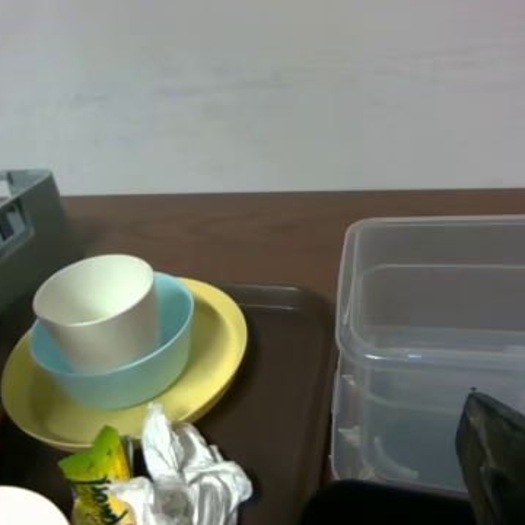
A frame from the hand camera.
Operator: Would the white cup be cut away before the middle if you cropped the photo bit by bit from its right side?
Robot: No.
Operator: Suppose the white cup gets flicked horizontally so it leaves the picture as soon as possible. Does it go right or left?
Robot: Left.
